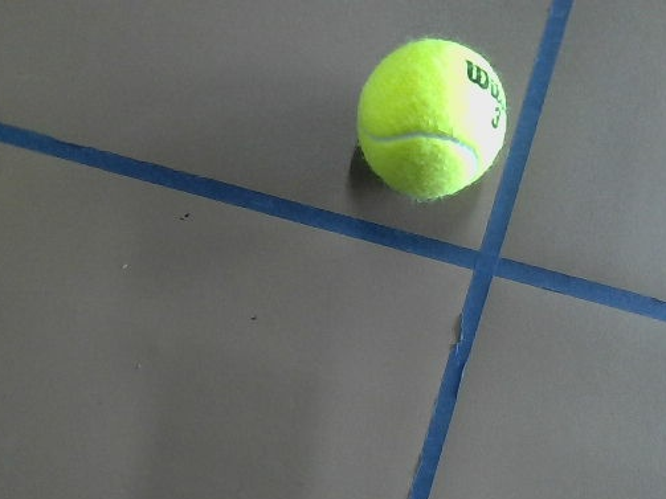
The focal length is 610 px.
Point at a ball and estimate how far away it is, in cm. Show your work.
Position in the image: (432, 106)
Edge pixels: (376, 173), (486, 62)
Span in pixels = √((486 − 376)² + (173 − 62)²) = 156 px
True span ≈ 6.6 cm
Distance = focal length × true span ÷ span in pixels = 610 × 6.6 ÷ 156 = 25.8 cm
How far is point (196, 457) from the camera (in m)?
0.330
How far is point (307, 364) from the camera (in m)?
0.325
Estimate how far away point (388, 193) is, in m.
0.320
